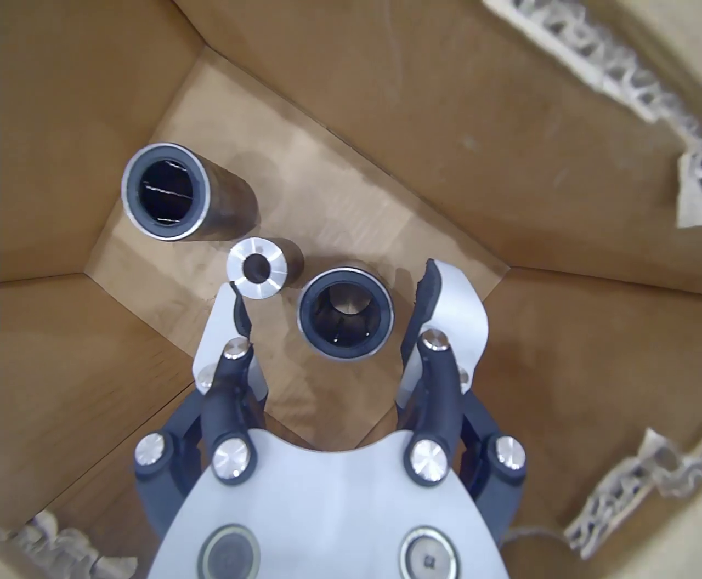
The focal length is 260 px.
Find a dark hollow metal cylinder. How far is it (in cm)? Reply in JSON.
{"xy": [344, 308], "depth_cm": 20.4}
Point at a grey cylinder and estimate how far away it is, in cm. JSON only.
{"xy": [176, 196], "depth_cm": 16.1}
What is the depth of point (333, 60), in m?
0.103
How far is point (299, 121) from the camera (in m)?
0.189
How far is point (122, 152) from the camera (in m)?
0.185
